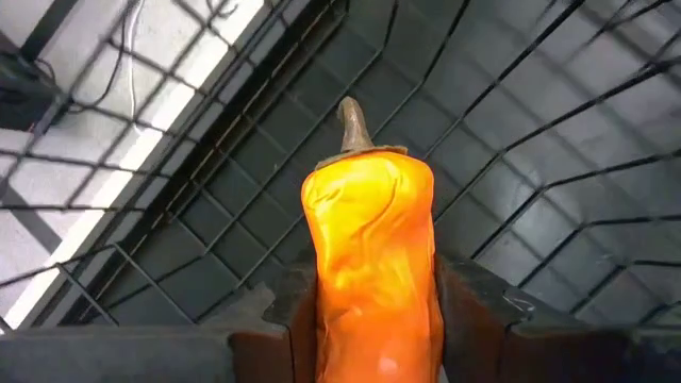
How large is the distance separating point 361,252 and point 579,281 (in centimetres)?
15.8

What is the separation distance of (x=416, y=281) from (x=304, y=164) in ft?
0.422

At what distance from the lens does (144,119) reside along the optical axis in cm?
20.8

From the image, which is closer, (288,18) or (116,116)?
(116,116)

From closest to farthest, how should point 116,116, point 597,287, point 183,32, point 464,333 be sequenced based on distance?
point 464,333 < point 116,116 < point 597,287 < point 183,32

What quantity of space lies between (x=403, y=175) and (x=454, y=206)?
11.5 cm

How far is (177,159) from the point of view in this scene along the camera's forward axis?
18.9cm

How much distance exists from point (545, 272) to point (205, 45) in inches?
8.80

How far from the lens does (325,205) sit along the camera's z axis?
0.081 m

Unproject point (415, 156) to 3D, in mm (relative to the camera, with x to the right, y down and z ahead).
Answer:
(39, -21, 189)

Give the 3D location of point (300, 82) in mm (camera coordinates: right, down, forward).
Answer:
(-24, -64, 195)

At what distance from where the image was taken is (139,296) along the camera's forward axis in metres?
0.218

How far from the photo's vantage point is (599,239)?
0.176 m

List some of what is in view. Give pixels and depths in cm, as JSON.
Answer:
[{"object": "orange pepper", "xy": [366, 245], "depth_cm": 7.9}, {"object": "stem", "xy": [353, 121], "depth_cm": 9.2}]

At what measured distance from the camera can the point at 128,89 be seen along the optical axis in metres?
0.213

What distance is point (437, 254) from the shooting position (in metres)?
0.092

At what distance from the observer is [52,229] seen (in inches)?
8.85

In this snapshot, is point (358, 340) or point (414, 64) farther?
point (414, 64)
